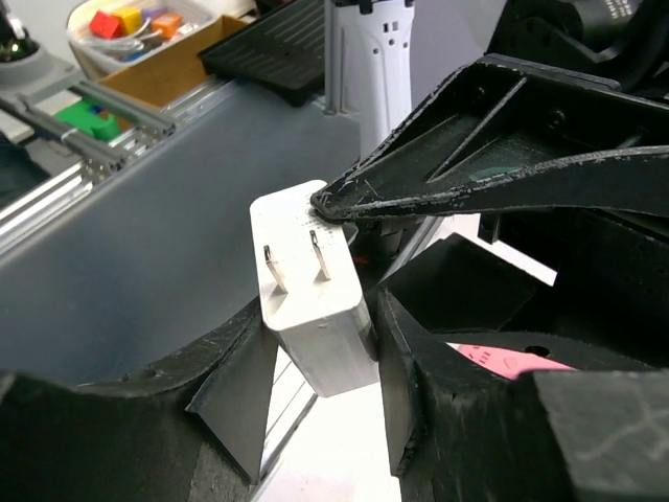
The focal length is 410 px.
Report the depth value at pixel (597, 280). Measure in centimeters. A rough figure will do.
16 centimeters

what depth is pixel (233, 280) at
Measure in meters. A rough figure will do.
0.58 meters

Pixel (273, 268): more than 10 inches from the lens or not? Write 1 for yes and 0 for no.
0

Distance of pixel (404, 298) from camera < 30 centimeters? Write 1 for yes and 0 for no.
1

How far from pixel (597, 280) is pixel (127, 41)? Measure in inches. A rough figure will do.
52 inches

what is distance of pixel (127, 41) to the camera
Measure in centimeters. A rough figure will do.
111 centimeters

